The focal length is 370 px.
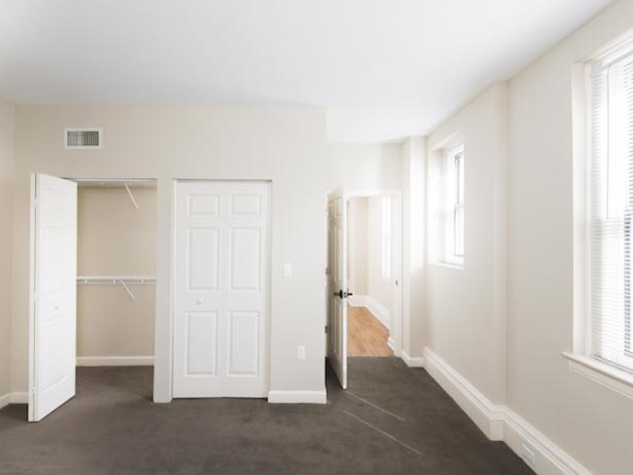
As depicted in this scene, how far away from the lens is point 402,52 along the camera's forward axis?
2.57 metres

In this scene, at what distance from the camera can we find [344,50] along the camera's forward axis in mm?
2540

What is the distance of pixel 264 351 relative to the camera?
361 cm

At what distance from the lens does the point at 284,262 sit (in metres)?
3.58

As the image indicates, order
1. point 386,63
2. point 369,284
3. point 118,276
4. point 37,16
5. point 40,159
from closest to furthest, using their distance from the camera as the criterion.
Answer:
point 37,16, point 386,63, point 40,159, point 118,276, point 369,284

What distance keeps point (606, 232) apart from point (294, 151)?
8.12 feet

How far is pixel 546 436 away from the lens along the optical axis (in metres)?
2.50

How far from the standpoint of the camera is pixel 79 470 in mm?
2414

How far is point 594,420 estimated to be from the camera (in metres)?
2.12

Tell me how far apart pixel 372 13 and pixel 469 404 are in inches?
123

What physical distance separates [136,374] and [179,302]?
1319 millimetres

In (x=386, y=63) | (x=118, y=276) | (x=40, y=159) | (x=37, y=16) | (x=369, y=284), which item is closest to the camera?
(x=37, y=16)

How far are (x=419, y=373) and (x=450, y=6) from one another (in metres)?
3.67

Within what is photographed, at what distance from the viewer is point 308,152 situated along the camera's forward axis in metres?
3.60

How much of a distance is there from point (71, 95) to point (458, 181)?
3908 mm

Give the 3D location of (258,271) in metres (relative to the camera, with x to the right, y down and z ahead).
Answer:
(-0.57, 0.33, 3.65)

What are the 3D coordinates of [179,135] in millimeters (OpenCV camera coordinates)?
(-1319, -980, 3540)

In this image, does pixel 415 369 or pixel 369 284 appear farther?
pixel 369 284

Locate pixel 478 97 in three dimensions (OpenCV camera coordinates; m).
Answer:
(1.42, -1.23, 3.34)

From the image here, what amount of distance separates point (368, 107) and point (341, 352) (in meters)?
2.47

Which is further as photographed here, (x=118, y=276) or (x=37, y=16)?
(x=118, y=276)

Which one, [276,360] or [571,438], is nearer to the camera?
[571,438]

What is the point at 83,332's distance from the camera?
14.4 feet
